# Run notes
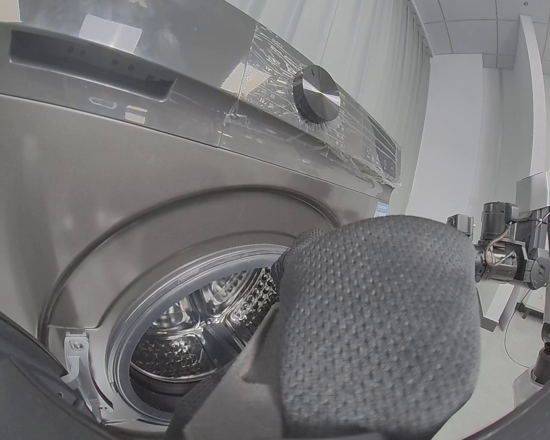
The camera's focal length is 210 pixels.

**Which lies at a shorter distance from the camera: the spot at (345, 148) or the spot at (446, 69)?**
spot at (345, 148)

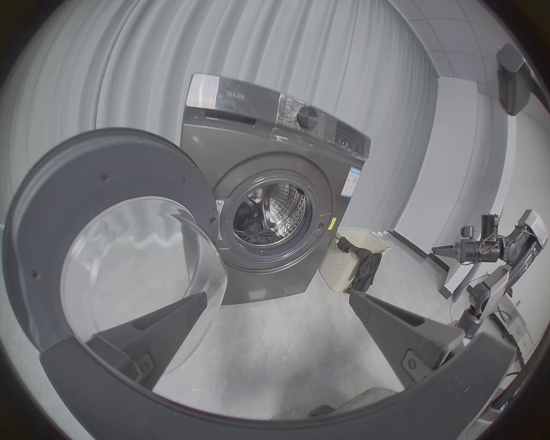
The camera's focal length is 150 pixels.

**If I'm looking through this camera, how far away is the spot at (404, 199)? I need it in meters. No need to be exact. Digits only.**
1.8

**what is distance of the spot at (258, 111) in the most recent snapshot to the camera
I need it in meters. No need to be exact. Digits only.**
0.3

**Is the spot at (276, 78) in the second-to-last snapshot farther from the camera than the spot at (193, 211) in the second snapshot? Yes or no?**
no

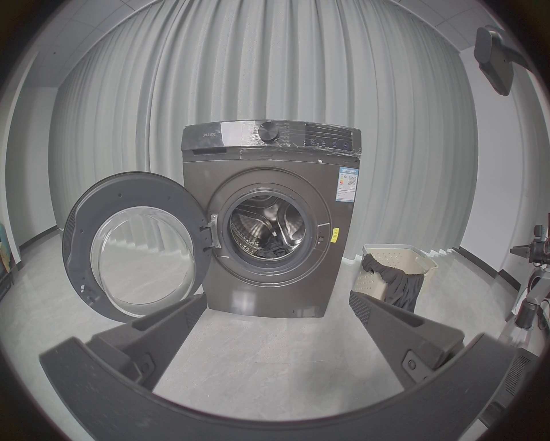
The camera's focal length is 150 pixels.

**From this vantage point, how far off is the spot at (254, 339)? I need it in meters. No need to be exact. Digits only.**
0.6

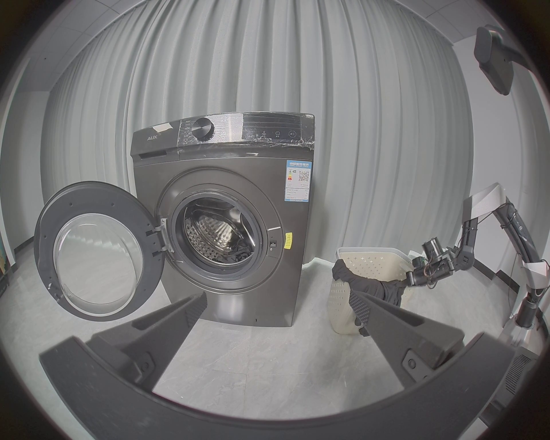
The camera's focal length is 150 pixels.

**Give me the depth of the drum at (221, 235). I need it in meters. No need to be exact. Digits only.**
0.5

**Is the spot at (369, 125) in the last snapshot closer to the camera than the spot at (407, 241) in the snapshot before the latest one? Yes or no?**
yes

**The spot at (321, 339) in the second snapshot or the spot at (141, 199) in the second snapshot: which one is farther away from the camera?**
spot at (321, 339) in the second snapshot

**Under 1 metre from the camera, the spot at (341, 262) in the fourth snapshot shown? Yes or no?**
yes

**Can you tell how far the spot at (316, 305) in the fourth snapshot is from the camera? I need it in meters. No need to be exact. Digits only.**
0.7

